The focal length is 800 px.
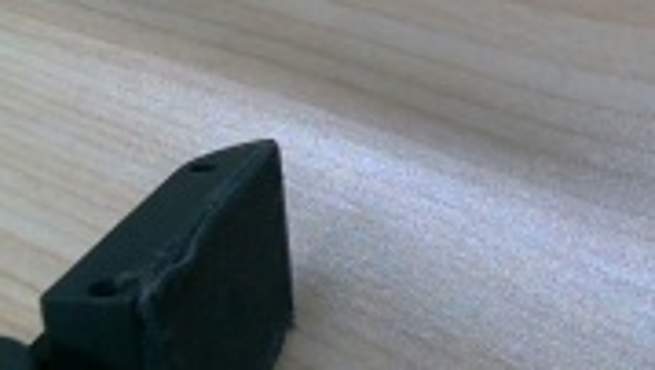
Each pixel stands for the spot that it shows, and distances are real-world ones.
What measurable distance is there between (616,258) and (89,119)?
79 millimetres

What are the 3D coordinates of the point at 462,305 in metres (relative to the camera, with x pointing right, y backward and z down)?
(0.018, -0.103, 0.016)

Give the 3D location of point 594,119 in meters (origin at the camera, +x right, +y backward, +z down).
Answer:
(0.039, -0.111, -0.010)

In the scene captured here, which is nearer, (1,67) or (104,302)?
(104,302)

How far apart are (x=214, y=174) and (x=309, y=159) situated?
0.032 m

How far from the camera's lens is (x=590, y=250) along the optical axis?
10.3cm

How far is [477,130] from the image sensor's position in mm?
114

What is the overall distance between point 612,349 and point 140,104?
0.077 meters

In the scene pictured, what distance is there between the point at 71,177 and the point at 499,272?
6.3 centimetres

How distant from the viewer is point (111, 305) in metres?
0.066

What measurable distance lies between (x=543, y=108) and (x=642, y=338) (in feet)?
0.121

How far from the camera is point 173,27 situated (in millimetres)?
133

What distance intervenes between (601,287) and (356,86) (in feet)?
0.155

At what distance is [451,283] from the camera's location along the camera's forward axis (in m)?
0.105

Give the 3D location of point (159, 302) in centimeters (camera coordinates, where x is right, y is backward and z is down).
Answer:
(-1.3, -6.7, 0.9)

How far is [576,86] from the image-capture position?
11.5 cm

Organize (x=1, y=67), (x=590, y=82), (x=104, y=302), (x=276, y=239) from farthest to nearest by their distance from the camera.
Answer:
1. (x=1, y=67)
2. (x=590, y=82)
3. (x=276, y=239)
4. (x=104, y=302)

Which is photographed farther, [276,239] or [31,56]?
[31,56]

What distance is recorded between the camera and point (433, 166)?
11.3 centimetres

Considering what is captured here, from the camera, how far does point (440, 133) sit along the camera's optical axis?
0.115 meters

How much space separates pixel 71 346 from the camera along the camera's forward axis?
6.8 centimetres

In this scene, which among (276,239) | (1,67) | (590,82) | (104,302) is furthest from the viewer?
(1,67)

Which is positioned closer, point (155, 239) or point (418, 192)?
point (155, 239)
